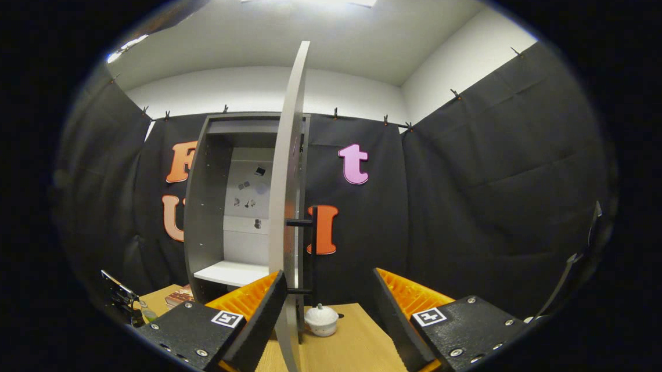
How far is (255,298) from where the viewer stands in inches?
3.90

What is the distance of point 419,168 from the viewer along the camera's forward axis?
1.131 m

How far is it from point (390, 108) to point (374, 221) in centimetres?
153.1

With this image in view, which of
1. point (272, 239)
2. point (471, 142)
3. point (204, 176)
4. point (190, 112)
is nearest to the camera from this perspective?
point (272, 239)

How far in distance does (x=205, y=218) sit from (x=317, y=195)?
572 millimetres

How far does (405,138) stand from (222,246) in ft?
4.579

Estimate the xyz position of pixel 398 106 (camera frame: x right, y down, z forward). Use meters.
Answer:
(0.785, -1.052, 1.885)

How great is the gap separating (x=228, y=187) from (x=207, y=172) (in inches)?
7.75

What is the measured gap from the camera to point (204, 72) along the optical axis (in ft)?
4.434

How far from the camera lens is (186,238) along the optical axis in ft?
1.376

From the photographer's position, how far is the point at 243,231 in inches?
28.40

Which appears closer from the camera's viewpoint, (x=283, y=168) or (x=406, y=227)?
(x=283, y=168)

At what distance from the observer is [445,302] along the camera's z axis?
0.242 feet

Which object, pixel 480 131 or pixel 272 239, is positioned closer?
pixel 272 239

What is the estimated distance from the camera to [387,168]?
1.123 metres

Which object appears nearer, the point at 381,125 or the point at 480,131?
the point at 480,131

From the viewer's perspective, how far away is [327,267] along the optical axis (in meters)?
0.891

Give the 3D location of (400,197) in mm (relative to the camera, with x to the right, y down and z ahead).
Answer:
(433, 77, 1098)

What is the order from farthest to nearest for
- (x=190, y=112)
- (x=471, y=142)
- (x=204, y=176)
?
(x=190, y=112)
(x=471, y=142)
(x=204, y=176)

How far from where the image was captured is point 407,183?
1.188 meters

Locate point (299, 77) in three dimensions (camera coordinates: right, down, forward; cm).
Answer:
(-4.2, -16.6, 20.8)

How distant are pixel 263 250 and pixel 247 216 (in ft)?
0.618

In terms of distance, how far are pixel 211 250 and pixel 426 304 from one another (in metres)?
0.741
